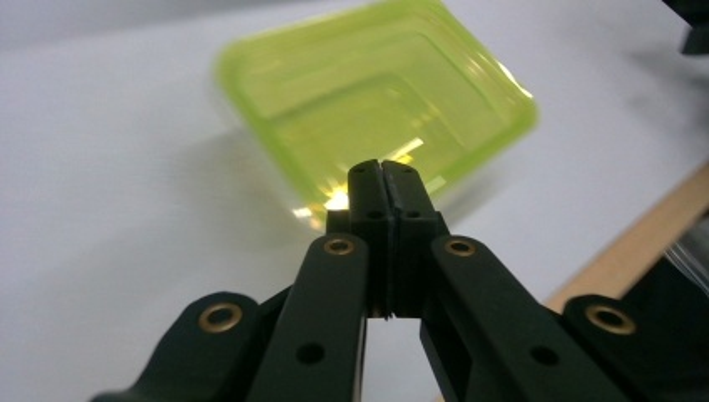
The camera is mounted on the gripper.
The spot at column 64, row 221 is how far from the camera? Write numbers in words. fifteen centimetres
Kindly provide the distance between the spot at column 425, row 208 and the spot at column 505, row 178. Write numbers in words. seventeen centimetres
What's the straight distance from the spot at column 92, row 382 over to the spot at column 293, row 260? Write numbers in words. nine centimetres
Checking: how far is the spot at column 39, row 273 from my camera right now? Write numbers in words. fourteen centimetres
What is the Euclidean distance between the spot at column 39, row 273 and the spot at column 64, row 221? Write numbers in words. two centimetres
